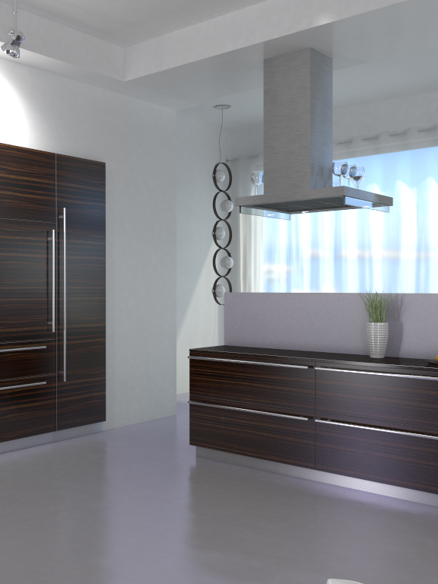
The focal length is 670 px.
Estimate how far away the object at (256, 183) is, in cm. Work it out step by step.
Edge pixels: (256, 171), (256, 195)
Physical size ≈ 20.4 cm
Size in the image = 195 - 171 = 24 px
Distance = focal length × physical size / size in the image = 670 × 20.4 / 24 = 569.5 cm
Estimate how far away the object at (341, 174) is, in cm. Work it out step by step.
Edge pixels: (341, 161), (339, 186)
Physical size ≈ 19.0 cm
Size in the image = √((341 - 339)² + (186 - 161)²) = 25 px
Distance = focal length × physical size / size in the image = 670 × 19.0 / 25 = 509.2 cm
